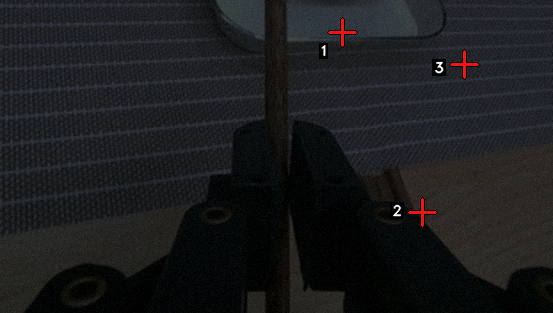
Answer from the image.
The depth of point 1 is 234 mm.
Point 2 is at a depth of 202 mm.
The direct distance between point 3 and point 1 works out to 89 mm.
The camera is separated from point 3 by 261 mm.
